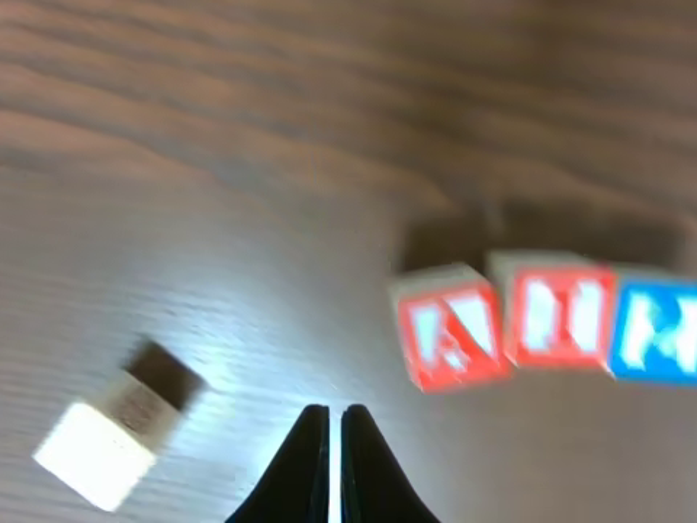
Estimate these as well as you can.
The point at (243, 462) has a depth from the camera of 0.186 meters.
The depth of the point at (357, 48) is 0.163 meters.
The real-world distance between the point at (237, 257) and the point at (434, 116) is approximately 0.087 meters.
